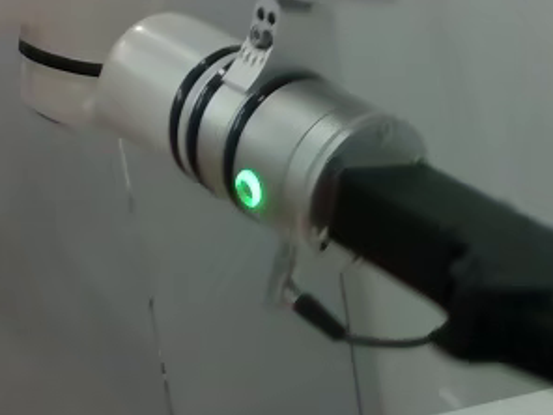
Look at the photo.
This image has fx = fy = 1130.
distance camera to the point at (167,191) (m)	1.56
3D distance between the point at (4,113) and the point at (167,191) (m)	0.23
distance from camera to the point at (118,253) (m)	1.58
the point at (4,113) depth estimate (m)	1.53
